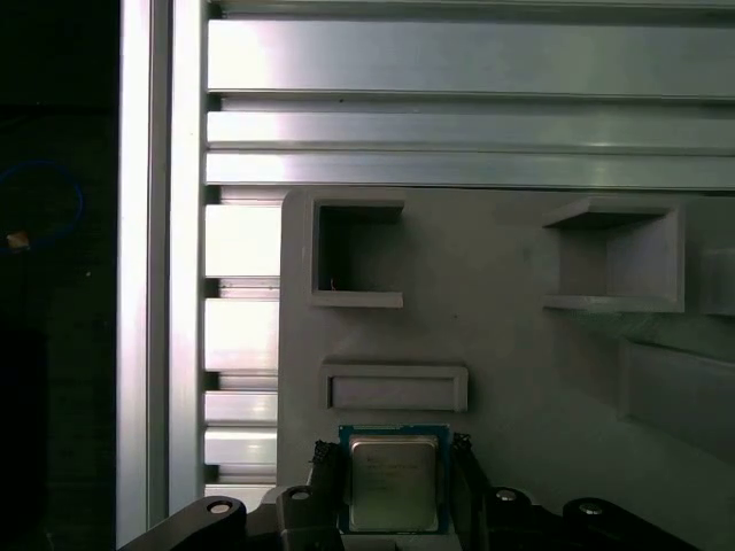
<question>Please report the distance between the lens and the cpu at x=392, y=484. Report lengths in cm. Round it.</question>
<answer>about 14 centimetres</answer>
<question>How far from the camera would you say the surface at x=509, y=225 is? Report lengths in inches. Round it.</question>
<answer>about 7 inches</answer>
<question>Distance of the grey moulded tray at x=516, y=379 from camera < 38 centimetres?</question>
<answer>yes</answer>
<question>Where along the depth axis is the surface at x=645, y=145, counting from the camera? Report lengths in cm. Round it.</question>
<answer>about 20 centimetres</answer>
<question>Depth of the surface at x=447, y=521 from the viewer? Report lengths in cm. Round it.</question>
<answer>about 14 centimetres</answer>
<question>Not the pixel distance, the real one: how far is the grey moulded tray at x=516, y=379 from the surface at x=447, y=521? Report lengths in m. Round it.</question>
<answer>about 0.07 metres</answer>
